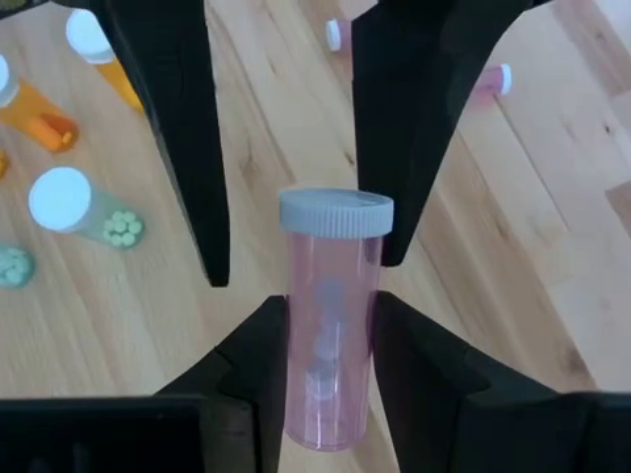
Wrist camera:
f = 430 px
How far off is the surface at (531, 227) from whoever took this picture? Round it. ~38 cm
What distance is the surface at (423, 305) from the camera at? Round it. ~37 cm
What distance separates the surface at (429, 167) from the camera? Round it. ~10 cm
Is the pink bottle seen at (330, 315) nearer the camera than the surface at (583, 337), or is it the reverse? the pink bottle seen at (330, 315)
hey which is further back, the surface at (121, 210) or the surface at (555, 448) the surface at (121, 210)
Is the camera more than 20 cm away from the surface at (310, 214)? (Y/N) N
